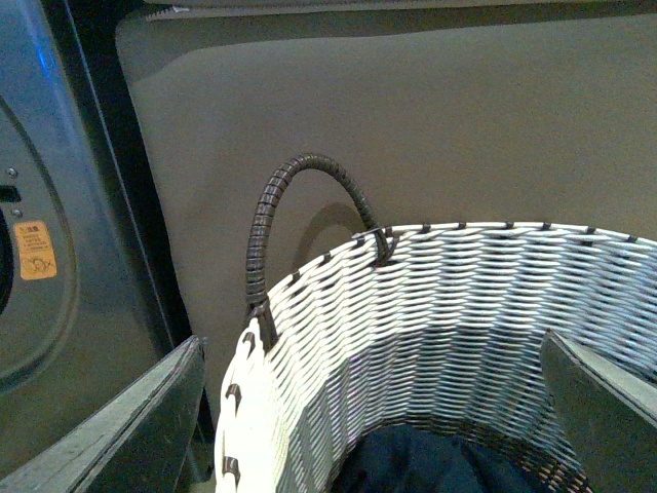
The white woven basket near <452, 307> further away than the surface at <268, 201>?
Yep
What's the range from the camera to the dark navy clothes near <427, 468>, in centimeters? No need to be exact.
Approximately 44 centimeters
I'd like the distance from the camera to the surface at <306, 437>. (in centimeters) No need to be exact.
Approximately 34 centimeters
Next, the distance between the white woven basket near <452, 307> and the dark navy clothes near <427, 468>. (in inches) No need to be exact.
Approximately 7 inches
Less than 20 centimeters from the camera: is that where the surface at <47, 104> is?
Nope
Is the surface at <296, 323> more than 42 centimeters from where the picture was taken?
Nope
